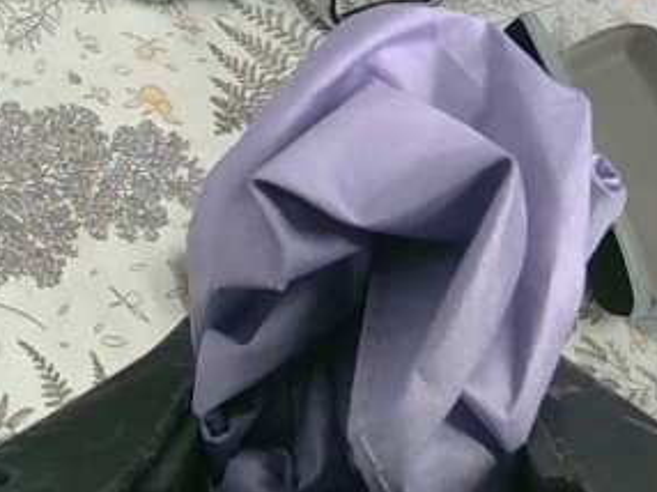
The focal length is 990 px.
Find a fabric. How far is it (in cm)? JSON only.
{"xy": [410, 205], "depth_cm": 9.1}
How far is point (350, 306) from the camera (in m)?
0.095
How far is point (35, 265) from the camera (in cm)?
39.4
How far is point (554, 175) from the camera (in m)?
0.094
